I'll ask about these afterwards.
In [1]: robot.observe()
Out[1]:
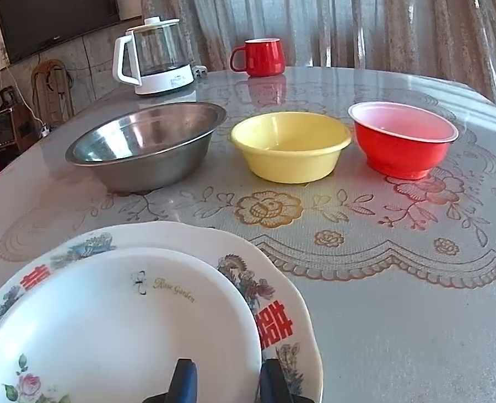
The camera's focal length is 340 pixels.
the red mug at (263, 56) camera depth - 0.717 metres.
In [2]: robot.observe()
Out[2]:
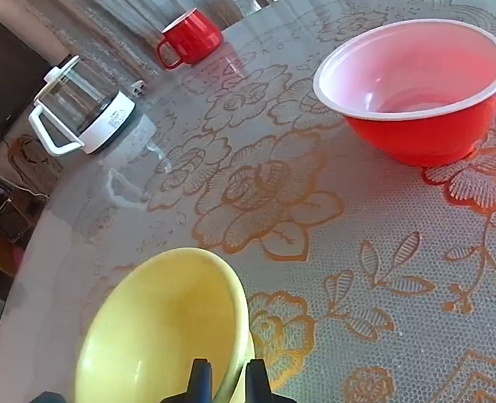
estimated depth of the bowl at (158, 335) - 0.180 metres.
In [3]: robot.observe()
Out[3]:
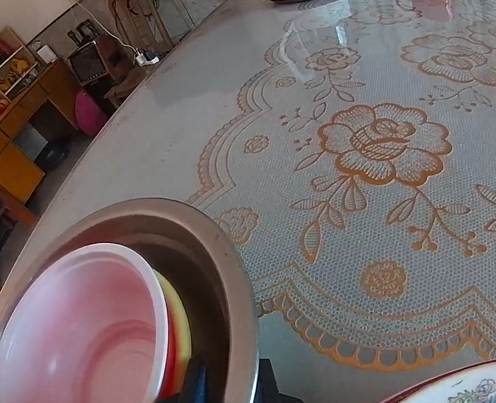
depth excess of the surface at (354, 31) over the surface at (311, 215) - 0.154 metres.
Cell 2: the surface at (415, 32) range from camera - 0.185 metres.
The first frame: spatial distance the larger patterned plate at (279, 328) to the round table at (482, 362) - 0.126 metres.
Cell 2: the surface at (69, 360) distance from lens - 0.245 metres.
